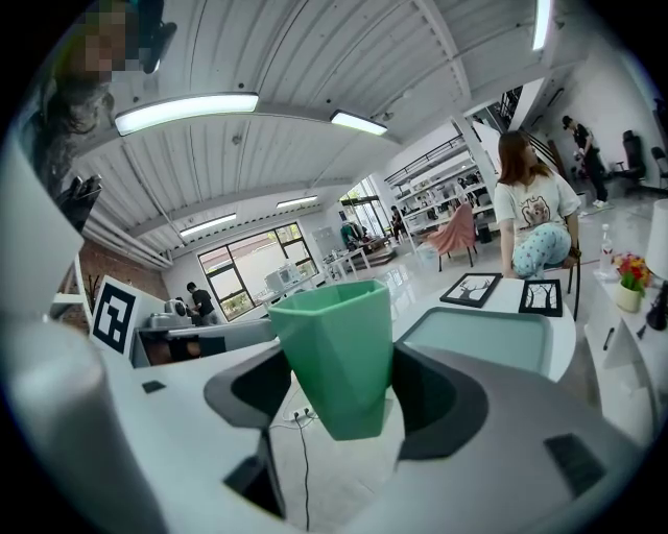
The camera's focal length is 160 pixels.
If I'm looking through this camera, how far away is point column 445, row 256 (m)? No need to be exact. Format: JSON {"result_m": 2.6}
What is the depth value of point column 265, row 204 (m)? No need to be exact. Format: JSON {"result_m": 3.8}
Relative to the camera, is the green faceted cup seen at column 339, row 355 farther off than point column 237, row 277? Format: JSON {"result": false}
